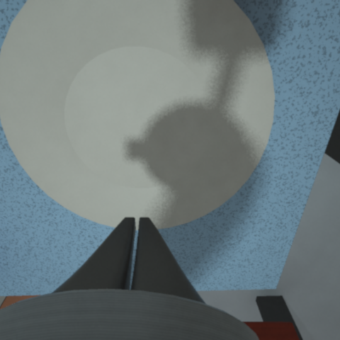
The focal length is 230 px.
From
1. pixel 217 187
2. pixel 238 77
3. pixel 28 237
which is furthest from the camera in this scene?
pixel 28 237

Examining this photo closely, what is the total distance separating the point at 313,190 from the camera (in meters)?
1.181

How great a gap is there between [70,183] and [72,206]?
27mm

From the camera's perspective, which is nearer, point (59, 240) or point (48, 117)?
point (48, 117)

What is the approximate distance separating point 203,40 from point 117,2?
62 millimetres

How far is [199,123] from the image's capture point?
200mm

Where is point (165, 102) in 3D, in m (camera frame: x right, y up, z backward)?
(-0.004, 0.056, -0.189)

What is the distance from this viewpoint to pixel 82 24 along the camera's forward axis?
0.502ft

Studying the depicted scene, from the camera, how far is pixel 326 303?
170.4cm

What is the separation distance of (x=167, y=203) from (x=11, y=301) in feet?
5.359

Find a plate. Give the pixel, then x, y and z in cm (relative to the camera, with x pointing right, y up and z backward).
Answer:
(136, 104), at (-2.8, 5.4, -18.9)

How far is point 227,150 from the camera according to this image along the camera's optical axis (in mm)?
207

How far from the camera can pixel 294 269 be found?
1.499 meters

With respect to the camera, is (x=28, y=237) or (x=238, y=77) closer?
(x=238, y=77)

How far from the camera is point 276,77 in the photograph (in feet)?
0.614

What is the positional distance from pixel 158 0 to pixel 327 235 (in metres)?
1.582

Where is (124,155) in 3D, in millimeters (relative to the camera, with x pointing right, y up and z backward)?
(-43, 14, -212)

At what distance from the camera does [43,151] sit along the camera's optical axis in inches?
7.82
